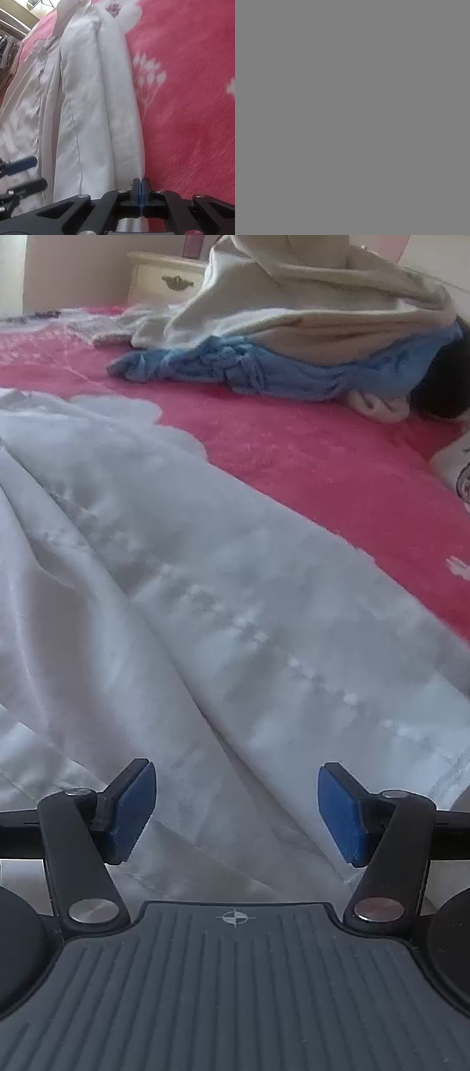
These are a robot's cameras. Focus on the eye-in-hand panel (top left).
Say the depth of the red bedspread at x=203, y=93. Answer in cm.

About 17.7 centimeters.

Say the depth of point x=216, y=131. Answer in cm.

About 15.5 centimeters.

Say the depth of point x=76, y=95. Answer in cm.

About 25.3 centimeters.

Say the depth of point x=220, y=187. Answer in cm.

About 13.3 centimeters.

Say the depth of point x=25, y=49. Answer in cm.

About 66.3 centimeters.

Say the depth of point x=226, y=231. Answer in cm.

About 4.6 centimeters.

